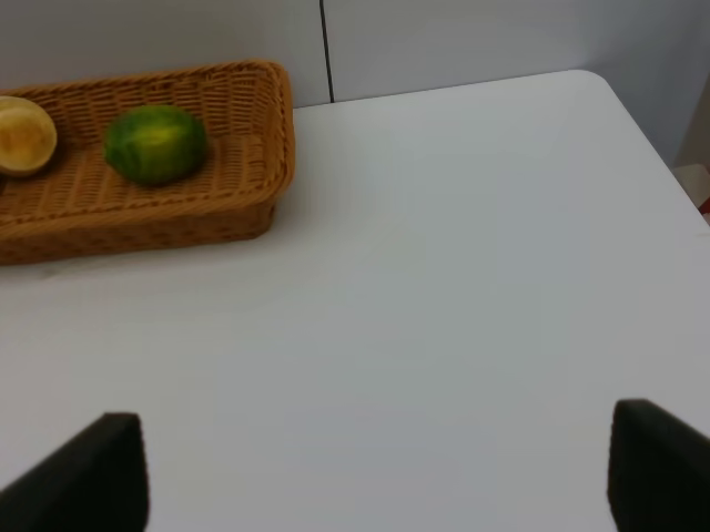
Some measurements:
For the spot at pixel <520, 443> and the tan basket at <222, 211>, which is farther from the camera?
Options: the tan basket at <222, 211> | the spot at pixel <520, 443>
the tan basket at <222, 211>
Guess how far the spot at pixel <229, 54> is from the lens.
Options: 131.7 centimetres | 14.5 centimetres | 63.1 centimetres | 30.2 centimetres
63.1 centimetres
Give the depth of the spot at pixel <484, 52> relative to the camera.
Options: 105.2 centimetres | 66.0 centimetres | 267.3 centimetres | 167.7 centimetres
66.0 centimetres
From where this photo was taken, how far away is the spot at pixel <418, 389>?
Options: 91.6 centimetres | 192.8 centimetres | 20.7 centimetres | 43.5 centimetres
43.5 centimetres
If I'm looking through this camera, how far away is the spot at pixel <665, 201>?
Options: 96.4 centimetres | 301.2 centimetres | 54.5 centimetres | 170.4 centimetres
54.5 centimetres
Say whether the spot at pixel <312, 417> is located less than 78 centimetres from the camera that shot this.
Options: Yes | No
Yes
